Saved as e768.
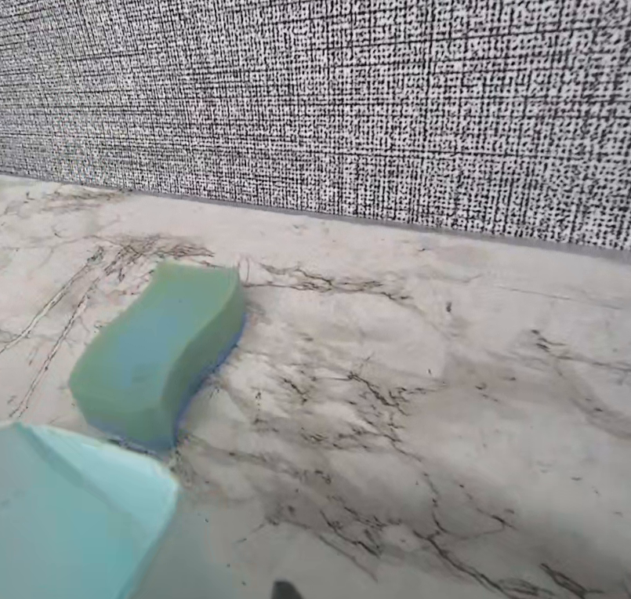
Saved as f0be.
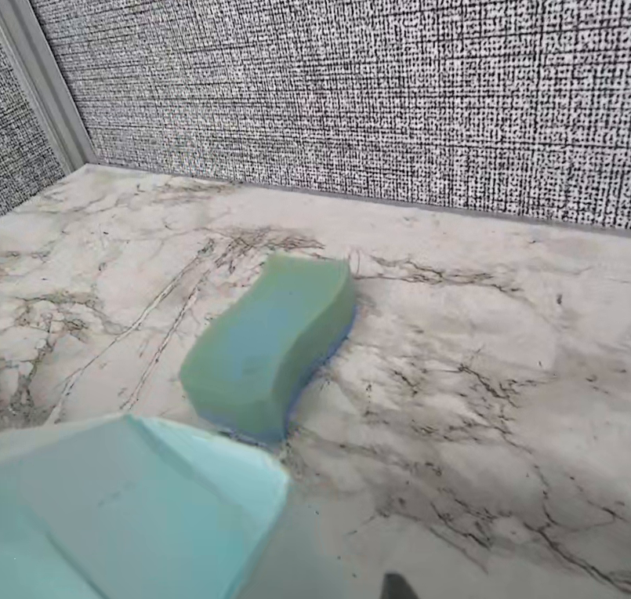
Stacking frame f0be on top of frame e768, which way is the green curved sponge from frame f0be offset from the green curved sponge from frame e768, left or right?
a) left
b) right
b
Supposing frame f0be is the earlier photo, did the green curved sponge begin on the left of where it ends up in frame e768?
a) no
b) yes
a
